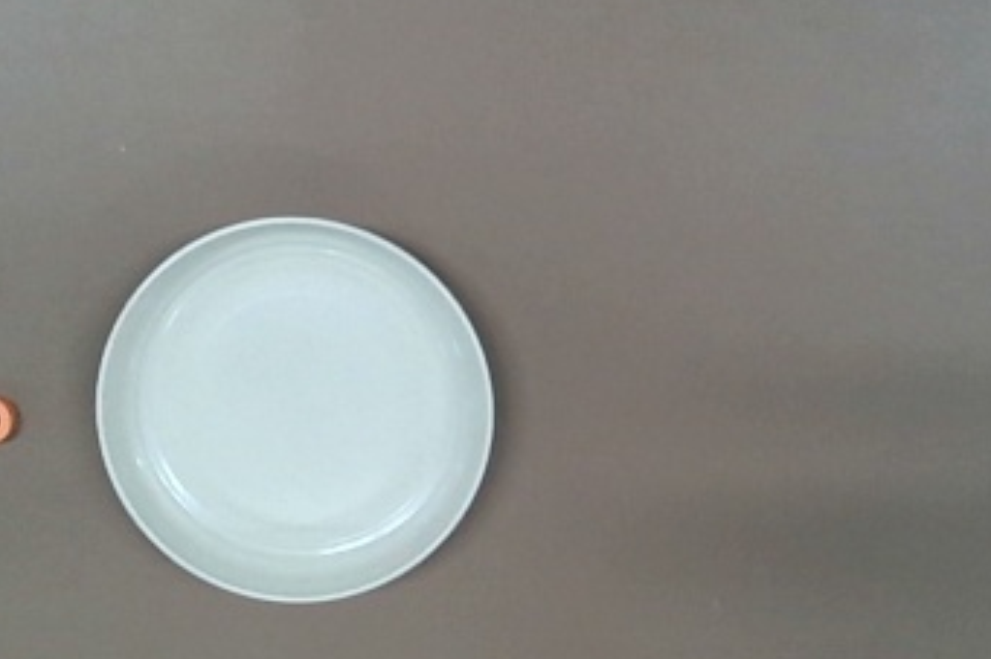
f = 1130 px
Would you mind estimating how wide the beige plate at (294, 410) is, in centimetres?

20.1 centimetres

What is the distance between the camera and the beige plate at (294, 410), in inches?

23.0 inches

